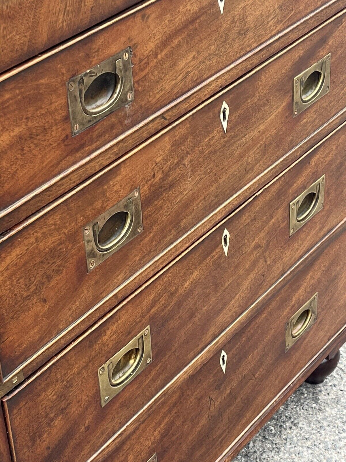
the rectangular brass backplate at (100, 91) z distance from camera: 1240 millimetres.
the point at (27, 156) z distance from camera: 1182 millimetres.
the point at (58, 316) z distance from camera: 1277 millimetres.
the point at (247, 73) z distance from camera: 1404 millimetres.
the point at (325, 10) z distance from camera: 1482 millimetres.
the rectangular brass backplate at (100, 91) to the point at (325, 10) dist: 379 millimetres.
